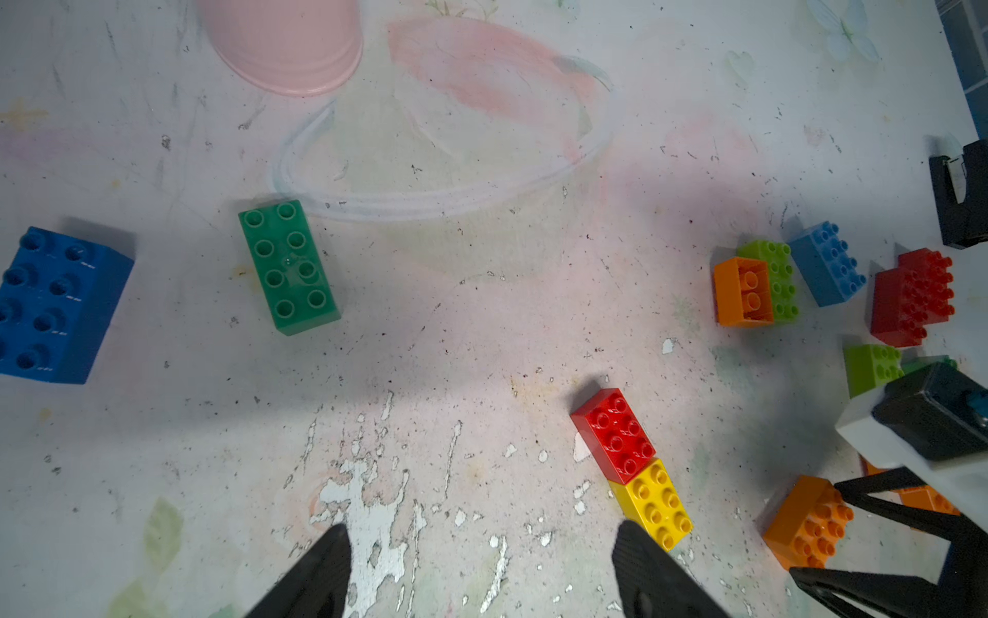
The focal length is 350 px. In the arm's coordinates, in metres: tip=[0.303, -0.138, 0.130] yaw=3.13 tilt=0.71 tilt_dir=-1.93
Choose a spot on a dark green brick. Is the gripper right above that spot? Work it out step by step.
Dark green brick: pixel (289, 266)
Going straight down, the gripper lands at: (426, 458)
Error right in the picture ≈ -0.080 m
Error up in the picture ≈ 0.100 m
Picture right, in the arm's axes = (cos(yaw), sin(yaw)) = (cos(3.13), sin(3.13)) = (-1.000, 0.012)
Picture up, in the arm's axes = (-sin(yaw), cos(yaw)) = (-0.012, -1.000)
Move = error right * picture right + error up * picture up = -0.080 * (-1.000, 0.012) + 0.100 * (-0.012, -1.000) = (0.079, -0.101) m
Goal = tip + move = (0.303, -0.138) + (0.079, -0.101) = (0.382, -0.239) m
Length of the move = sqrt(0.079^2 + (-0.101)^2) = 0.128 m
Lined up (within 0.02 m)? 0.128 >= 0.02, so no
